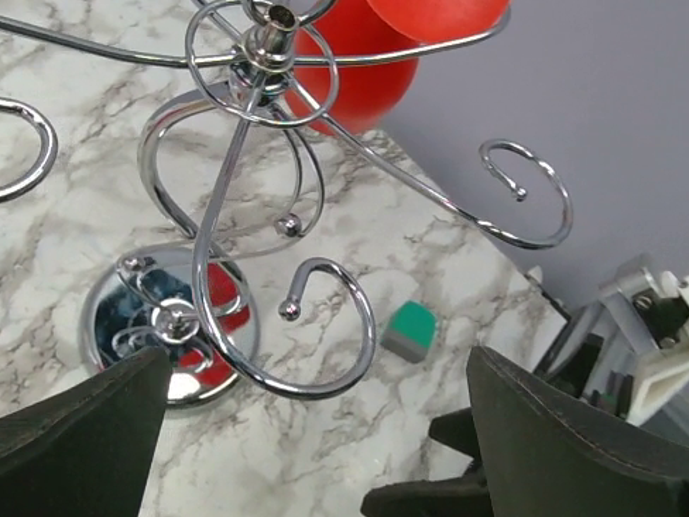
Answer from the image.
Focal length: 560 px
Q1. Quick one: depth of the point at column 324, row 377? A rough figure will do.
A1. Relative to the camera, the point at column 324, row 377 sits at a depth of 504 mm.

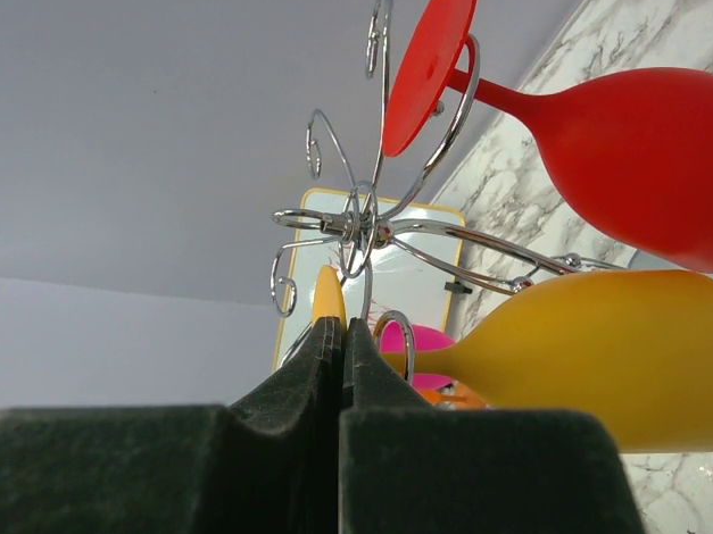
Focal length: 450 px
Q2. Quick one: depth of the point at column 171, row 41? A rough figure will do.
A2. Relative to the camera, the point at column 171, row 41 sits at a depth of 557 mm.

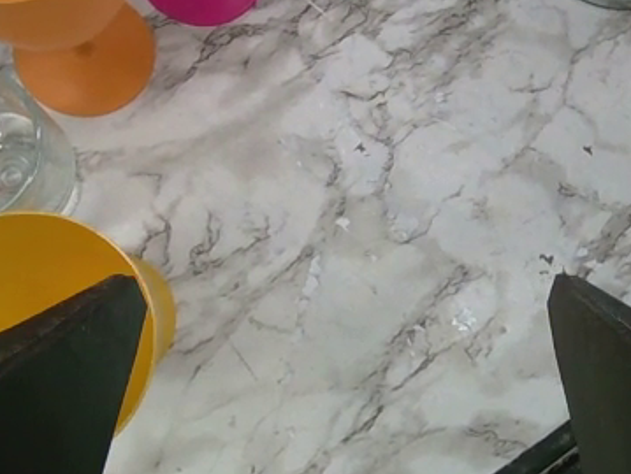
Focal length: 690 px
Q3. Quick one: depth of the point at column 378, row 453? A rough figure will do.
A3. Relative to the camera, the point at column 378, row 453 sits at a depth of 405 mm.

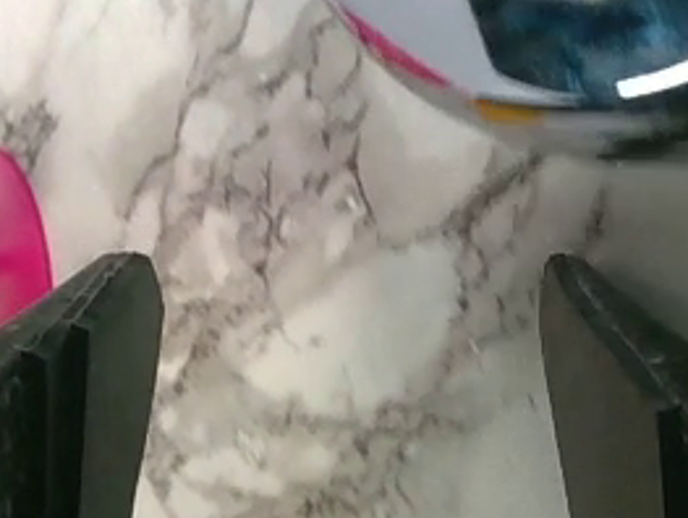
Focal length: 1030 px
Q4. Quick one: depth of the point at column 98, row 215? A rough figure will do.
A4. Relative to the camera, the point at column 98, row 215 sits at a depth of 282 mm.

